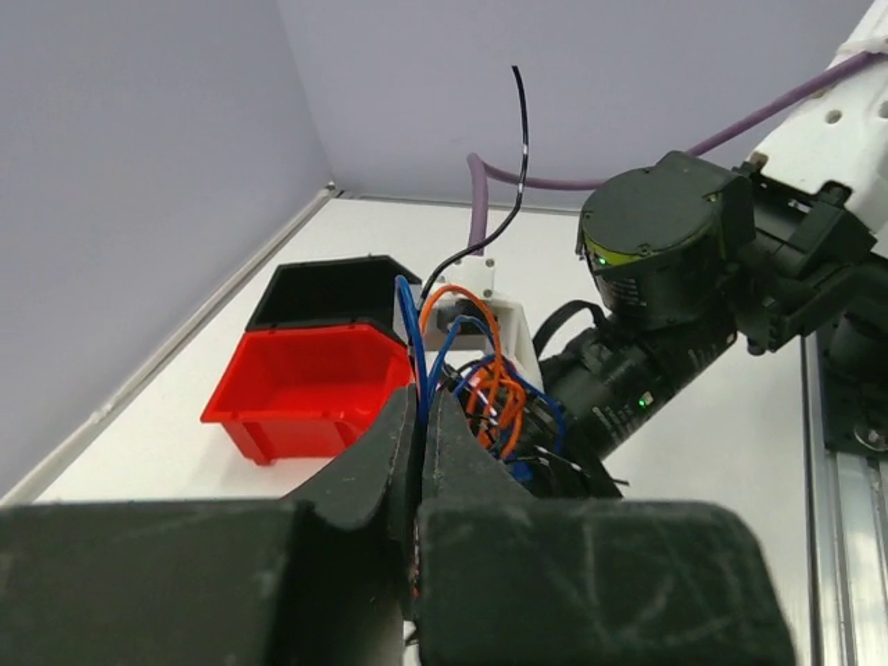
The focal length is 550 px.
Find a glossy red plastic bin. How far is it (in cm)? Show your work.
Location: (300, 391)
Opposite edges: (302, 329), (310, 456)
Size in pixels = √((310 − 302)² + (456 − 329)²) = 127 px
Physical size ≈ 13.1 cm
Depth = focal length × physical size ÷ size in pixels = 550 × 13.1 ÷ 127 = 56.7 cm
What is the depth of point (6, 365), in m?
0.556
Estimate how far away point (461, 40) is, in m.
0.734
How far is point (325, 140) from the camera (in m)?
0.940
